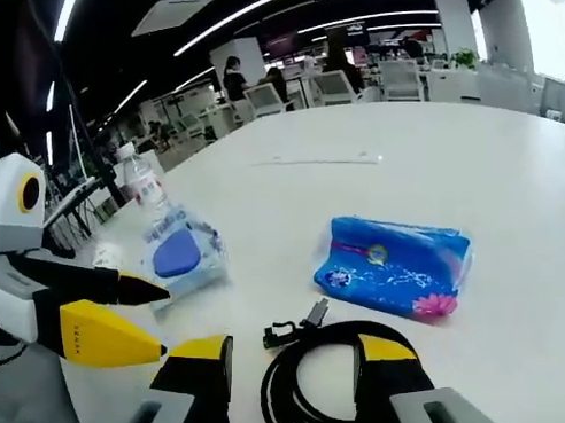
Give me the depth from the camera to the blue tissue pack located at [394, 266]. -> 194 mm
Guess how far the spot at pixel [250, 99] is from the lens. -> 2861 mm
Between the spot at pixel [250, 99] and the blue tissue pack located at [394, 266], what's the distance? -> 3101 mm
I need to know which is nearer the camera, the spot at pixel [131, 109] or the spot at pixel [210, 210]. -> The spot at pixel [210, 210]
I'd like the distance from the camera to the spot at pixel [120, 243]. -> 452 mm
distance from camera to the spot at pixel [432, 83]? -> 2081 mm
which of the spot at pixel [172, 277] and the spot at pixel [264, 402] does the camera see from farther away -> The spot at pixel [172, 277]
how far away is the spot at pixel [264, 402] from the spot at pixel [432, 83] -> 3056 mm
